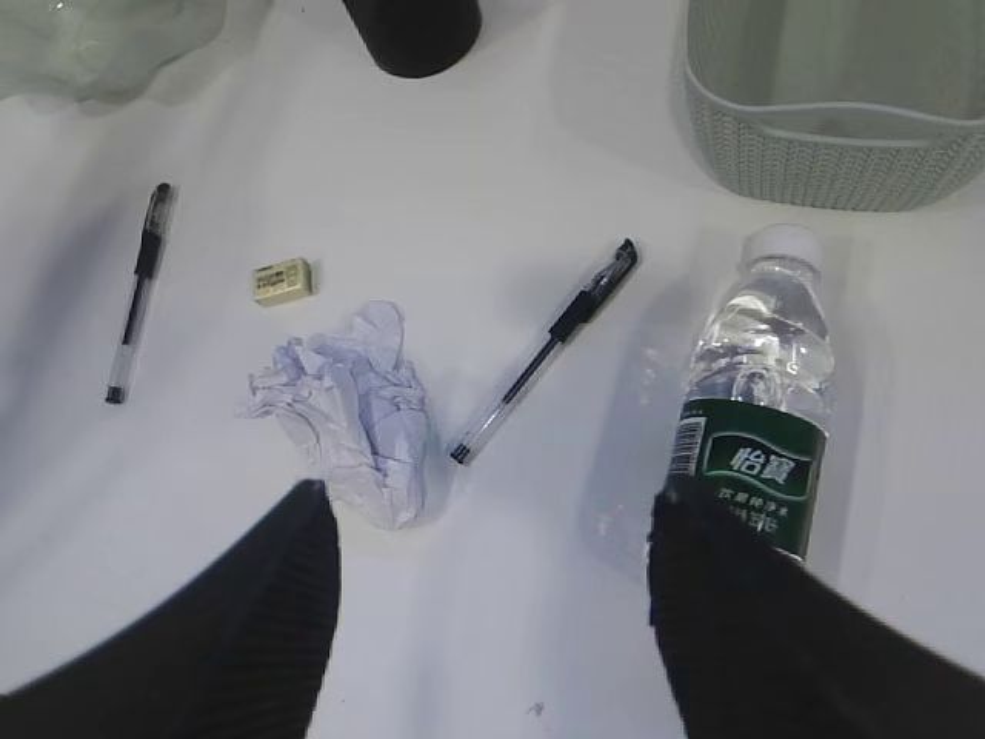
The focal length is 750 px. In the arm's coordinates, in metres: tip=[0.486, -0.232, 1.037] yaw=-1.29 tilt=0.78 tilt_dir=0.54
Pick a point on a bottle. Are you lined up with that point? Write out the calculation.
Bottle: pixel (757, 401)
Where the gripper would land if lowered vertically: (615, 561)
Offset right in the picture ~ 0.066 m
Offset up in the picture ~ 0.060 m
Picture right, in the arm's axes = (cos(yaw), sin(yaw)) = (cos(-1.29), sin(-1.29)) = (0.277, -0.961)
Picture up, in the arm's axes = (-sin(yaw), cos(yaw)) = (0.961, 0.277)
Move = offset right * picture right + offset up * picture up = 0.066 * (0.277, -0.961) + 0.060 * (0.961, 0.277) = (0.076, -0.047) m
Target = tip + move = (0.486, -0.232) + (0.076, -0.047) = (0.562, -0.279) m
Length of the move = sqrt(0.076**2 + (-0.047)**2) = 0.089 m
Lined up (within 0.02 m)? 0.089 >= 0.02, so no
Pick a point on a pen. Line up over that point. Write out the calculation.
Pen: pixel (601, 288)
Where the gripper would land if lowered vertically: (615, 561)
Offset right in the picture ~ 0.002 m
Offset up in the picture ~ 0.139 m
Picture right, in the arm's axes = (cos(yaw), sin(yaw)) = (cos(-1.29), sin(-1.29)) = (0.277, -0.961)
Picture up, in the arm's axes = (-sin(yaw), cos(yaw)) = (0.961, 0.277)
Move = offset right * picture right + offset up * picture up = 0.002 * (0.277, -0.961) + 0.139 * (0.961, 0.277) = (0.134, 0.037) m
Target = tip + move = (0.486, -0.232) + (0.134, 0.037) = (0.620, -0.195) m
Length of the move = sqrt(0.134**2 + 0.037**2) = 0.139 m
Lined up before the move (within 0.02 m)? 0.139 >= 0.02, so no
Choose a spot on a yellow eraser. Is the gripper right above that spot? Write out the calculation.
Yellow eraser: pixel (279, 284)
Where the gripper would land if lowered vertically: (615, 561)
Offset right in the picture ~ -0.187 m
Offset up in the picture ~ 0.163 m
Picture right, in the arm's axes = (cos(yaw), sin(yaw)) = (cos(-1.29), sin(-1.29)) = (0.277, -0.961)
Picture up, in the arm's axes = (-sin(yaw), cos(yaw)) = (0.961, 0.277)
Move = offset right * picture right + offset up * picture up = -0.187 * (0.277, -0.961) + 0.163 * (0.961, 0.277) = (0.105, 0.225) m
Target = tip + move = (0.486, -0.232) + (0.105, 0.225) = (0.591, -0.007) m
Length of the move = sqrt(0.105**2 + 0.225**2) = 0.248 m
Lined up (within 0.02 m)? 0.248 >= 0.02, so no
